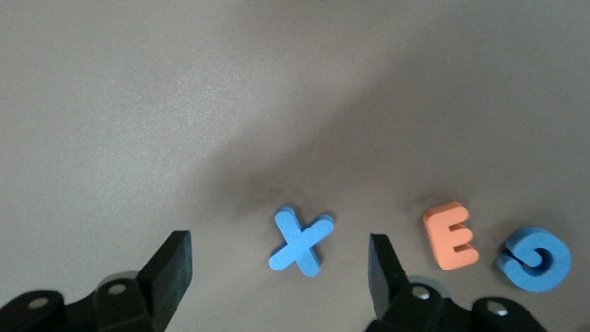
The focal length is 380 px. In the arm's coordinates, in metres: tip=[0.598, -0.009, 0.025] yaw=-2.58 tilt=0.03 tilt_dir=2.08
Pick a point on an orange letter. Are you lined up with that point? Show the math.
Orange letter: pixel (451, 237)
Where the gripper would land: (283, 233)
Offset right in the image ≈ 0.085 m
Offset up in the image ≈ -0.004 m
Image right, in the arm's axes = (cos(yaw), sin(yaw)) = (cos(-2.58), sin(-2.58)) = (-0.846, -0.533)
Image up, in the arm's axes = (-sin(yaw), cos(yaw)) = (0.533, -0.846)
Move = offset right · image right + offset up · image up = 0.085 · (-0.846, -0.533) + (-0.004) · (0.533, -0.846) = (-0.074, -0.042) m
New position = tip + move = (0.598, -0.009) + (-0.074, -0.042) = (0.524, -0.051) m
Length of the move = √((-0.074)² + (-0.042)²) = 0.085 m
Lined up (within 0.02 m)? 0.085 ≥ 0.02, so no
